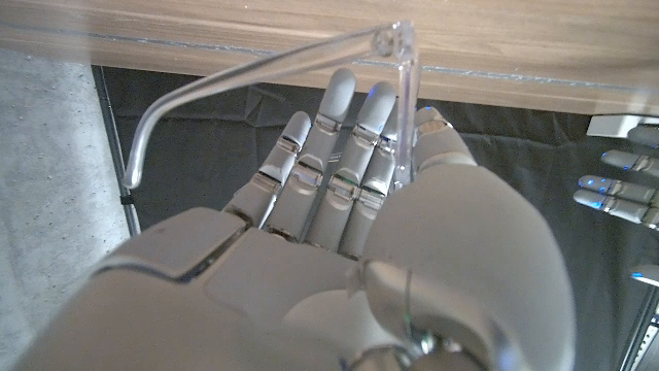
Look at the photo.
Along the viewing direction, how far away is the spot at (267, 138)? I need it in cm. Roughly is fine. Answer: 59
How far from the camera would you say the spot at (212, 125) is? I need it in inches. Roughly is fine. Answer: 23
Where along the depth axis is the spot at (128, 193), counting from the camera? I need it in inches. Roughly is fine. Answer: 25
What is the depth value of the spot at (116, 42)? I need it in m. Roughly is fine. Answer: 0.32
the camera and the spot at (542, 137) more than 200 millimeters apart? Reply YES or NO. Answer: YES
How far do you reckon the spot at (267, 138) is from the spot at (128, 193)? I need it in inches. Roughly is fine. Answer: 17
